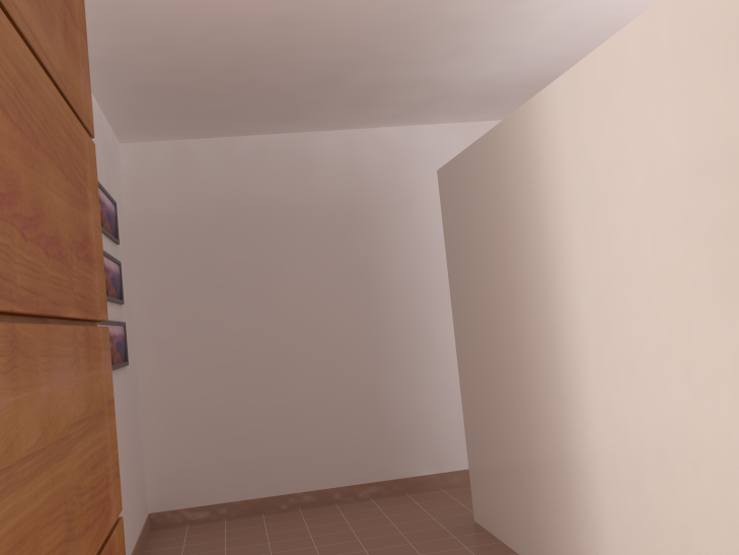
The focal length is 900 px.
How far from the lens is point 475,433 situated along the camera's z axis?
193 inches

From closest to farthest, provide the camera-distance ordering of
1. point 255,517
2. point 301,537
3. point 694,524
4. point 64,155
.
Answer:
point 64,155, point 694,524, point 301,537, point 255,517

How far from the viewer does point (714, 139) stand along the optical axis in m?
2.29

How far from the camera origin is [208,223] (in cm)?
601

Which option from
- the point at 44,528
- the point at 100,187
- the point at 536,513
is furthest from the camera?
the point at 100,187

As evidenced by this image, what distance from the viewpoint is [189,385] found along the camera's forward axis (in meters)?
5.93

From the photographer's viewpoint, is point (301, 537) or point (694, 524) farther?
point (301, 537)

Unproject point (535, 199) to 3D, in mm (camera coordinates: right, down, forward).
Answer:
(677, -318, 3631)

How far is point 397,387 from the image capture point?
6.14 metres

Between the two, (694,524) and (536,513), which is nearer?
(694,524)

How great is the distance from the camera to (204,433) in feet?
19.4

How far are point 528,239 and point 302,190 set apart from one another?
2.65 meters

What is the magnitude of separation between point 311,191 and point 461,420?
6.15ft

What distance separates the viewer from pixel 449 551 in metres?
4.53

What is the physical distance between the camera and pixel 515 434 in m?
4.20

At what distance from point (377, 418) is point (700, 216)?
3964mm

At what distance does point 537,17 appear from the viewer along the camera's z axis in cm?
412

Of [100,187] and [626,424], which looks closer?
[626,424]

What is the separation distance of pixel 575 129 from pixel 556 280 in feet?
2.08

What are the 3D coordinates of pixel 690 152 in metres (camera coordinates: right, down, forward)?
(0.87, -0.34, 2.41)

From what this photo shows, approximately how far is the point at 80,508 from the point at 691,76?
1.89 meters

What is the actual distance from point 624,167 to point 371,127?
3.54 m

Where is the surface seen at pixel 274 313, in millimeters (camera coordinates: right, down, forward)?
(-635, 235, 6040)
